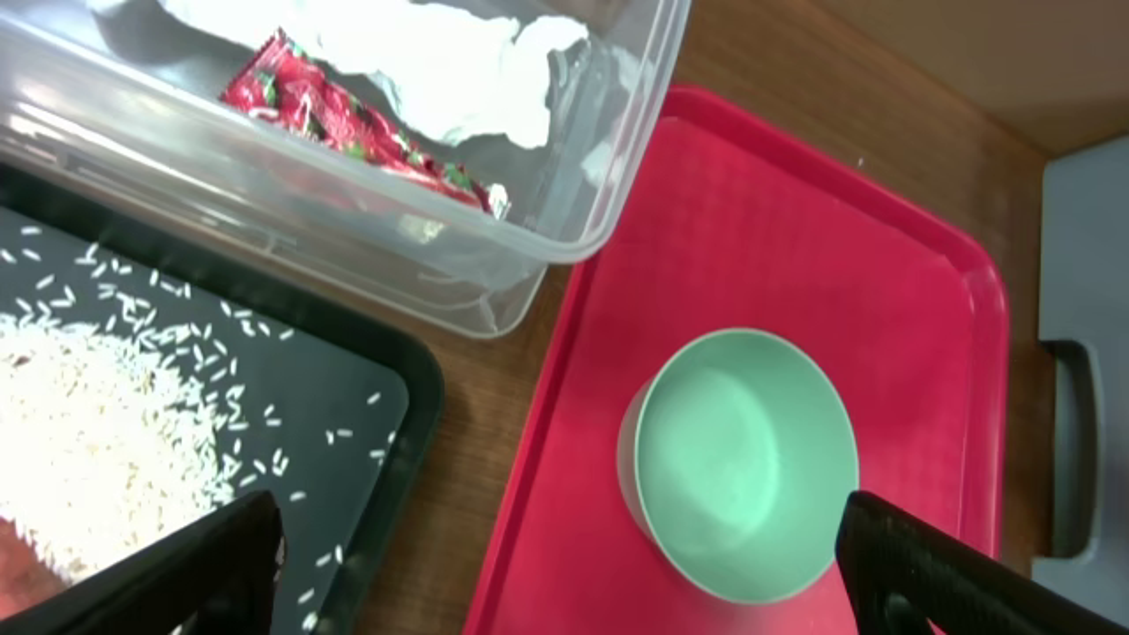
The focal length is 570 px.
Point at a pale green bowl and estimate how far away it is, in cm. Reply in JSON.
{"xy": [738, 457], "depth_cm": 30.5}
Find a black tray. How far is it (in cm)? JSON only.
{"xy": [314, 371], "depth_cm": 24.8}
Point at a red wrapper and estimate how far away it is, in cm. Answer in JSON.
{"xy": [279, 90], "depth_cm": 24.9}
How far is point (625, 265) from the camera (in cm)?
31.1
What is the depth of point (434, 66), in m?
0.27
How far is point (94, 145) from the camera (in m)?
0.23
